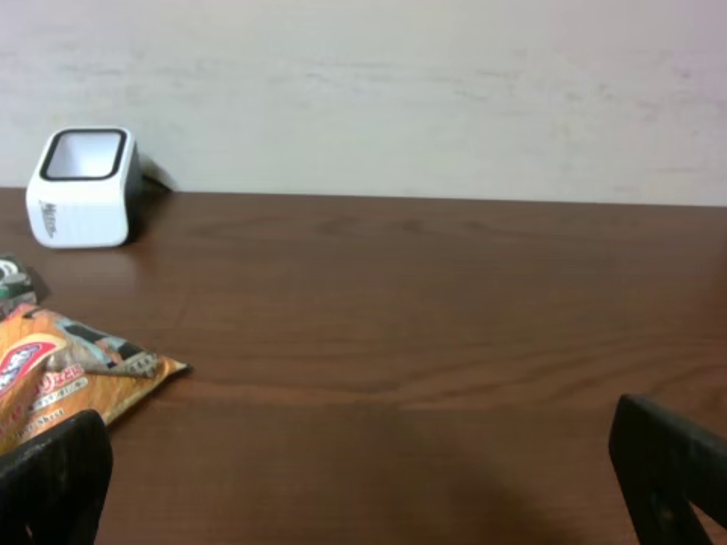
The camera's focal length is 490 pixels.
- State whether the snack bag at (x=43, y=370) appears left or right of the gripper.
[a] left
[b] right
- [a] left
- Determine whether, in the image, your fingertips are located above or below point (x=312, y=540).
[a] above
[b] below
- [a] above
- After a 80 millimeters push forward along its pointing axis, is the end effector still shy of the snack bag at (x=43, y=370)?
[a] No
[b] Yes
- [b] Yes
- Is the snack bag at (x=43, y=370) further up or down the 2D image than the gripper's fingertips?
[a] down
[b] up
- [b] up
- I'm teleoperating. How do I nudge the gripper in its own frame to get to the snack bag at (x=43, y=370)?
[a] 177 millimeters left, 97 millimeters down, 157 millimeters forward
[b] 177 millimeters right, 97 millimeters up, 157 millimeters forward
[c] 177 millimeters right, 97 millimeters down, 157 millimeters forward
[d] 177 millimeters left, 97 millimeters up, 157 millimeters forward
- [a] 177 millimeters left, 97 millimeters down, 157 millimeters forward
